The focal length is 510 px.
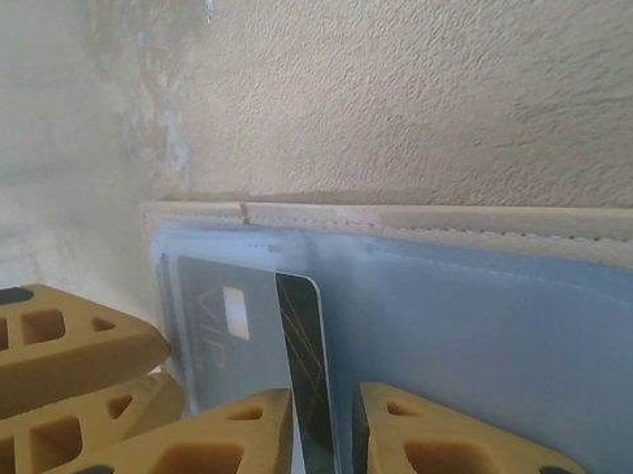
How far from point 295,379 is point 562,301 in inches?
2.26

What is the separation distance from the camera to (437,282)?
0.081m

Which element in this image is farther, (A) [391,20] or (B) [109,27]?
(B) [109,27]

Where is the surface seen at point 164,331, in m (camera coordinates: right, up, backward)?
(-0.049, -0.031, -0.166)

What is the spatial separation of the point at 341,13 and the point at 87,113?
0.135 metres

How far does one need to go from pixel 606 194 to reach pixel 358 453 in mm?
56

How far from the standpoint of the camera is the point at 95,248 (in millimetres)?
219

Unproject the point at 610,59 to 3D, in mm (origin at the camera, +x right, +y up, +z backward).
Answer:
(33, 20, -56)

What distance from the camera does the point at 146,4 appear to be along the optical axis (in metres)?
0.134

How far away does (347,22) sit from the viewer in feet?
0.274

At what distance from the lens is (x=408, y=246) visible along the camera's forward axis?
8.4cm

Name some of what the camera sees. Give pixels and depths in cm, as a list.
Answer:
- VIP card (304,359): 10.3 cm

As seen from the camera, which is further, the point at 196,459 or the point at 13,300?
the point at 13,300

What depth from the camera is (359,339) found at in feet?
0.314

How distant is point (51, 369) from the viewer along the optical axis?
133mm

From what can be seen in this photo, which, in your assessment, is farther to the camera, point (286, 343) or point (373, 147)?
point (286, 343)

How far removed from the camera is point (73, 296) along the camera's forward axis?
0.477ft

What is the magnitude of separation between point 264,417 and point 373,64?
2.28 inches
